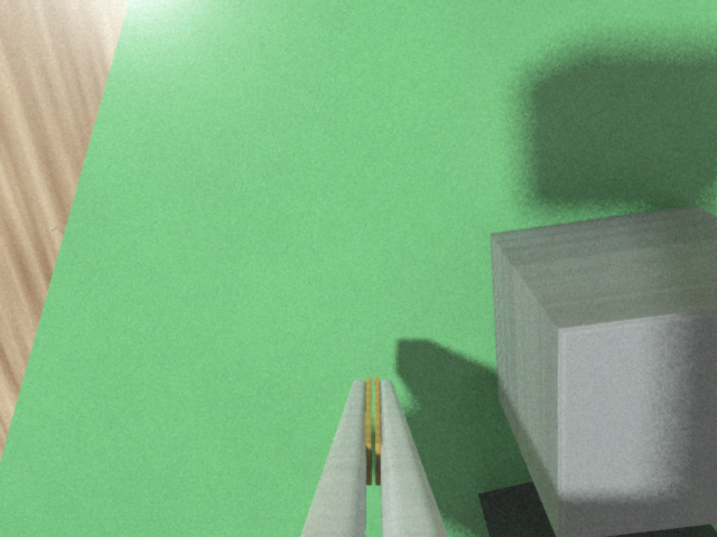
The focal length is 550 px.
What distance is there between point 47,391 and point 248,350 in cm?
5.4

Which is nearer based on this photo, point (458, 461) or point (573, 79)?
point (573, 79)

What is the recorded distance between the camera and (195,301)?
0.131 meters

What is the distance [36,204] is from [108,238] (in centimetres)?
1.7

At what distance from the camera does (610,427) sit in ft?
0.297

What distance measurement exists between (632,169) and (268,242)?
8.3 centimetres

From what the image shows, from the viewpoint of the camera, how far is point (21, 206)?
0.121m

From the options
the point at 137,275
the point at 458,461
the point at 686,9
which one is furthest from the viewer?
the point at 458,461

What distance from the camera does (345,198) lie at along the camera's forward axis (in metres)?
0.122

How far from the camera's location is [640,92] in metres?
0.114

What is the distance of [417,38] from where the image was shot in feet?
0.357

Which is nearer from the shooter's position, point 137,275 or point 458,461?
point 137,275

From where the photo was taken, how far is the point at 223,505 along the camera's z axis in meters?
0.157

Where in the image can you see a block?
(612, 367)

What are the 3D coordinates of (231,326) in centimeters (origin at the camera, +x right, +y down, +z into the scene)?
(-3.1, 1.4, 13.4)

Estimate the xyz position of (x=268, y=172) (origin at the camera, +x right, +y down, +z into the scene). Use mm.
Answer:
(-20, -21, 119)

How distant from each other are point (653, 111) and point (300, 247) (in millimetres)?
82

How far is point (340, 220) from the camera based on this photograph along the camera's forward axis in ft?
0.405
